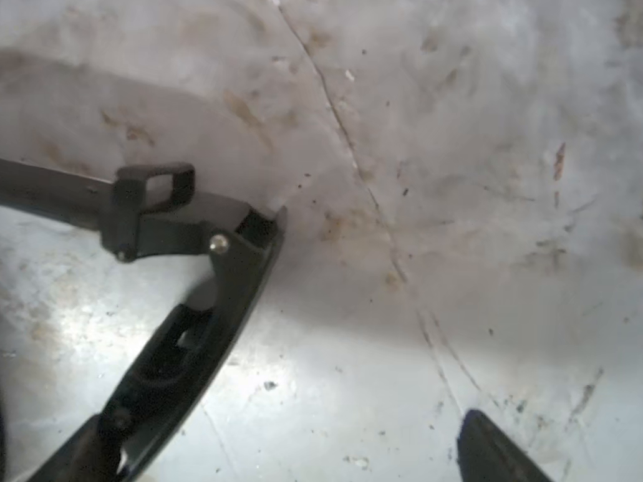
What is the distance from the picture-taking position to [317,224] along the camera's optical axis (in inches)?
4.77

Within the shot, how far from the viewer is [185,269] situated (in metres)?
0.12

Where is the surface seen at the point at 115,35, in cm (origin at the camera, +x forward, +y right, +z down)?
(10.6, -5.6, -5.2)

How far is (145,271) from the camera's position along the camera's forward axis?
0.400ft

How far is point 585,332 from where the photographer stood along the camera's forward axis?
0.13 m

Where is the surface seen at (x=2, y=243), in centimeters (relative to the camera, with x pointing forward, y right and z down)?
(11.8, -9.5, 0.1)

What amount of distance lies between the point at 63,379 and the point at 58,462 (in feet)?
0.20

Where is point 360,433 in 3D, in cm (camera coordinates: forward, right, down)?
(13.8, 1.1, 5.5)

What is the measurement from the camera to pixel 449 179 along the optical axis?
0.12m

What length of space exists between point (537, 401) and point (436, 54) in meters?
0.10

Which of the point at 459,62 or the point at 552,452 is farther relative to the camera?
the point at 552,452

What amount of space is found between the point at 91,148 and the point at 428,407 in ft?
0.40

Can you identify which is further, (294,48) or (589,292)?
(589,292)

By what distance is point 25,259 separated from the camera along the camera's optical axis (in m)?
0.12

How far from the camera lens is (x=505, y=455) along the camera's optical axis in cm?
8.5

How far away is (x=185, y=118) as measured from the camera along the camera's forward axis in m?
0.11

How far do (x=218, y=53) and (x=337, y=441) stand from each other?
11.4 cm

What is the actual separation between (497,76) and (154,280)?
0.362ft

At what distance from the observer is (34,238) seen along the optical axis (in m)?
0.12

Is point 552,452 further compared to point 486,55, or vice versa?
point 552,452

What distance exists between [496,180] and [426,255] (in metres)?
0.03
